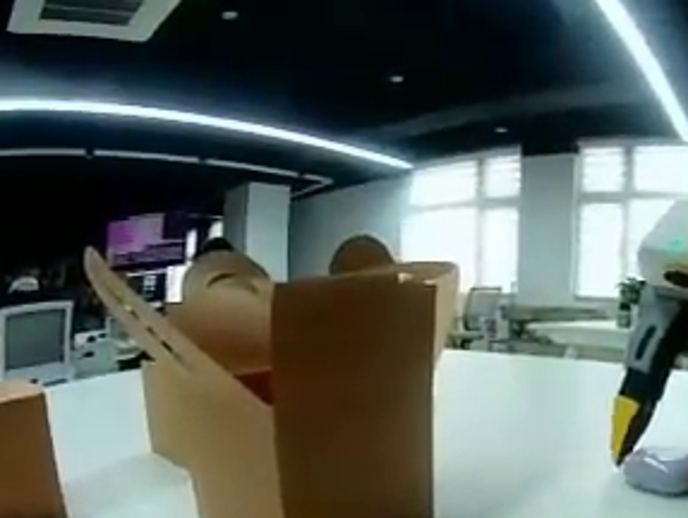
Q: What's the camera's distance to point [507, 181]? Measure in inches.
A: 201.6 inches
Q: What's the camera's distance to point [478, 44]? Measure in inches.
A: 128.3 inches
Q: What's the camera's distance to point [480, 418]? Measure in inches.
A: 18.3 inches
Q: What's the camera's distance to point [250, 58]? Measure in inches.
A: 138.4 inches
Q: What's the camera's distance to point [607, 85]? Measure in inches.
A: 136.5 inches
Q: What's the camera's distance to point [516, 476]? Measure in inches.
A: 12.0 inches
